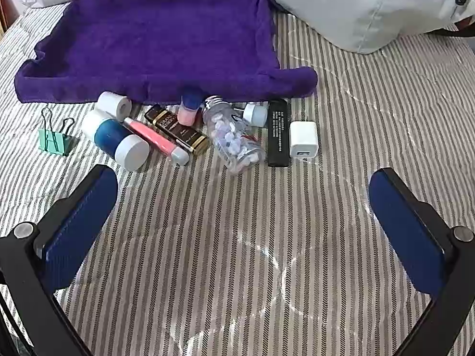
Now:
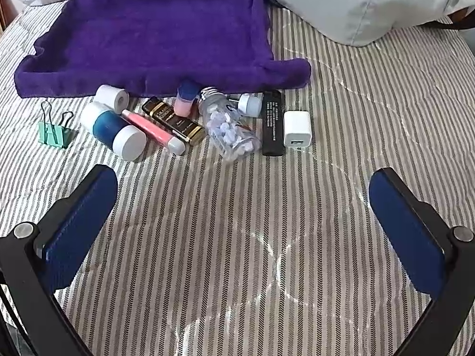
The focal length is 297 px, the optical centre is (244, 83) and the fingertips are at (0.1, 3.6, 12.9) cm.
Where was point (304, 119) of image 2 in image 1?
[310, 129]
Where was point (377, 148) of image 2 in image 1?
[383, 159]
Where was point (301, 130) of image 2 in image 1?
[307, 141]
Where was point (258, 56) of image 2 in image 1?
[263, 64]
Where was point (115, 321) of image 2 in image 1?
[118, 333]
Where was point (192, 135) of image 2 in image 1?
[196, 145]
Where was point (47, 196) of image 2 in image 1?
[48, 204]
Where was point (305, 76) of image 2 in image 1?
[311, 84]
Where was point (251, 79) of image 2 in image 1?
[256, 87]
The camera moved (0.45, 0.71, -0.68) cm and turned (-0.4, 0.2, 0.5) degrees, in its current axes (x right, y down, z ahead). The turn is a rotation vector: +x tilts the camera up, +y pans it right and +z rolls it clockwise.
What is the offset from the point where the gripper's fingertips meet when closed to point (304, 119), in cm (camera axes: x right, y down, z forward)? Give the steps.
Match in image 1: (310, 129)
Lens distortion: small
Corrected for the turn = (310, 129) rotated by (0.4, -0.2, -0.5) degrees = (309, 126)
Parallax in y = 126 - 119 = 7 px, too small to triangulate
Estimated depth ~ 29.2 cm
Right of the camera = (x - centre x) * depth / focal length = (304 - 244) * 29.2 / 297 = 5.9 cm
Down from the camera = (y - centre y) * depth / focal length = (119 - 83) * 29.2 / 297 = 3.5 cm
Offset = (right, down, depth) - fingertips = (5.9, 3.5, 29.2) - (0.1, 3.6, 12.9) = (5.8, -0.1, 16.3) cm
Would the fingertips close on that exact spot? no
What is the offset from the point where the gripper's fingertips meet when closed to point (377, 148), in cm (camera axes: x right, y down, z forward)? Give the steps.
Match in image 1: (383, 159)
Lens distortion: too large to triangulate
Estimated depth ~ 29.1 cm
Right of the camera ~ 14.3 cm
Down from the camera ~ 7.0 cm
Offset = (right, down, depth) - fingertips = (14.3, 7.0, 29.1) - (0.1, 3.6, 12.9) = (14.2, 3.4, 16.2) cm
Would the fingertips close on that exact spot? no
